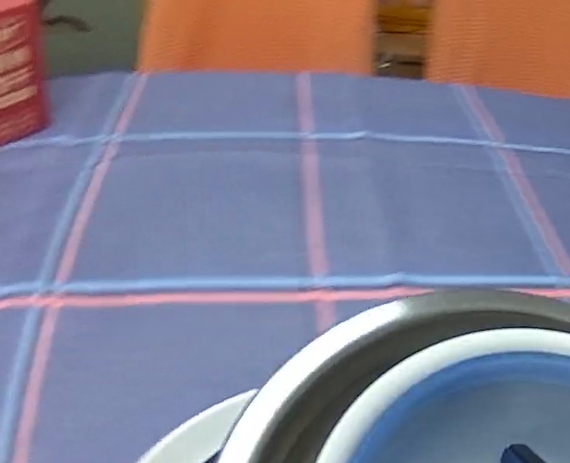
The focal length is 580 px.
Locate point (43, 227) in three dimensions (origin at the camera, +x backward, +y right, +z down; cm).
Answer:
(-33.8, -15.2, -0.7)

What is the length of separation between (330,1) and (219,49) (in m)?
0.187

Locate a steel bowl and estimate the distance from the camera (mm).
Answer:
(279,413), 111 mm

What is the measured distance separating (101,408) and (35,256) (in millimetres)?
118

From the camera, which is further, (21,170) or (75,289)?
(21,170)

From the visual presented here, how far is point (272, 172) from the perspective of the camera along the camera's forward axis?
387mm

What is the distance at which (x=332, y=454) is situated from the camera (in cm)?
10.5

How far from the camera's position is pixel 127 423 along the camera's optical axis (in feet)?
0.776

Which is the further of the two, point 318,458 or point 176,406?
point 176,406

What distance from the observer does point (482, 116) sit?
18.60 inches

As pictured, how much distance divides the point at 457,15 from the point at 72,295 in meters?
0.804

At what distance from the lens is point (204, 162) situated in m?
0.395

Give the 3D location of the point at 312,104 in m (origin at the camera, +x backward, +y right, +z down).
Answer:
(-0.466, 0.020, -0.105)

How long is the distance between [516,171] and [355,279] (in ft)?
0.595

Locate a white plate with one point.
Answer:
[179,452]

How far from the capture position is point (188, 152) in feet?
1.325

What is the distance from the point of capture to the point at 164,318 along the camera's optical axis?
284 mm

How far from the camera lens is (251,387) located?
0.253 meters

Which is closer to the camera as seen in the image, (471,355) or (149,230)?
(471,355)
